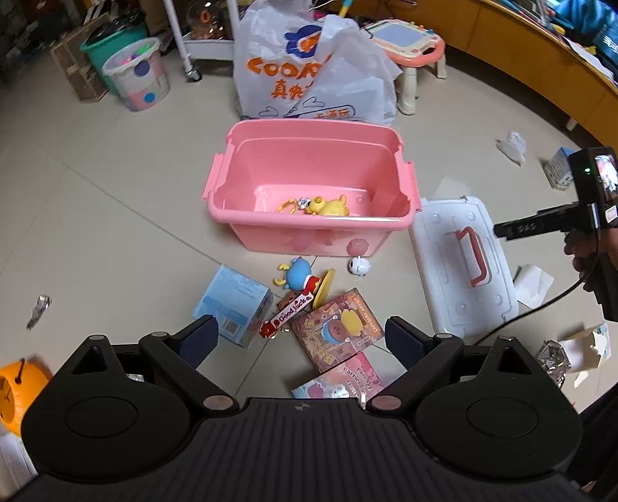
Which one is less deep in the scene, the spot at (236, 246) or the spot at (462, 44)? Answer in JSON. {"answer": "spot at (236, 246)"}
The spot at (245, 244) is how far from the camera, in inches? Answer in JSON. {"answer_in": 18.3}
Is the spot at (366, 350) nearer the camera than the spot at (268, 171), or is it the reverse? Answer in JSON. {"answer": "spot at (366, 350)"}
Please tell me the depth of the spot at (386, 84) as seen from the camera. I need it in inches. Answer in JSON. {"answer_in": 21.3}
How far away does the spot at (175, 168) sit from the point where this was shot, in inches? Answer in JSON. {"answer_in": 23.1}
